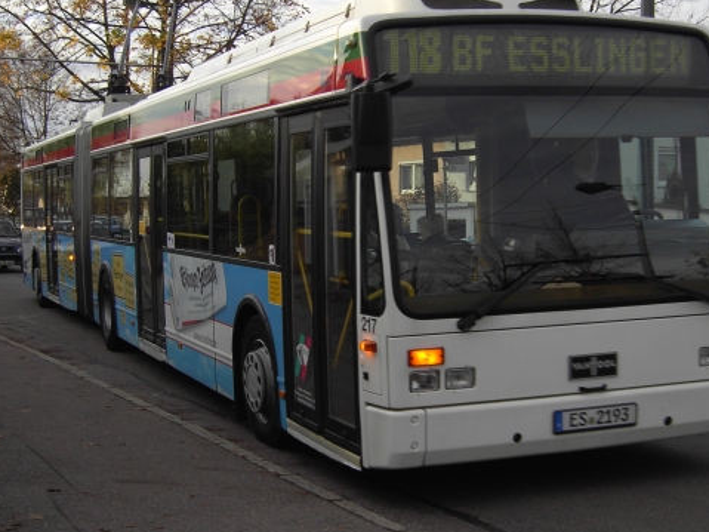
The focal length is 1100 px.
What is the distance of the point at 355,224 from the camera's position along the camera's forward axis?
625 cm

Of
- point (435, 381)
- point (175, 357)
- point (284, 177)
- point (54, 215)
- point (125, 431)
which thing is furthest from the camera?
point (54, 215)

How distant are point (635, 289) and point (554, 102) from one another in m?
1.18

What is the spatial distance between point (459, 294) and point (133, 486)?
8.36 feet

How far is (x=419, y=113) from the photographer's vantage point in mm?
6163

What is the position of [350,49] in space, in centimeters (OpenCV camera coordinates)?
(-3, -126, 638)

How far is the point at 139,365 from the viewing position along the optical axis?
12.9 m

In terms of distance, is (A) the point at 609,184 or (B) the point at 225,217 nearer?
(A) the point at 609,184

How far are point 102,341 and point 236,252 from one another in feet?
24.1

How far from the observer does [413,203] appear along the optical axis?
607 centimetres

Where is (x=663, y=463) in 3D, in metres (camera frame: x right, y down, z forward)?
(2.06, 1.31, 7.42)

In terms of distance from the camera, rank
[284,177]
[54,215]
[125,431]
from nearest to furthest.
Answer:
[284,177] → [125,431] → [54,215]

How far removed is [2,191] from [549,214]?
72935 millimetres

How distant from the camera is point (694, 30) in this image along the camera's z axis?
267 inches

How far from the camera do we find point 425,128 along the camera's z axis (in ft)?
20.2

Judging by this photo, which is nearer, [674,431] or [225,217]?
[674,431]

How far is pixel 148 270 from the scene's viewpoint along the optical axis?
11759 millimetres

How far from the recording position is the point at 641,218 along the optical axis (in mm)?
6445

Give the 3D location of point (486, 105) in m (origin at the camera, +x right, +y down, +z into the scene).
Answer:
(0.75, -0.91, 6.27)

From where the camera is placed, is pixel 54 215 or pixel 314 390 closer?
pixel 314 390

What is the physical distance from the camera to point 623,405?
252 inches

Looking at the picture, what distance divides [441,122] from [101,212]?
29.5 feet

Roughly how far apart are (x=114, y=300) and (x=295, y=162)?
7.01 m
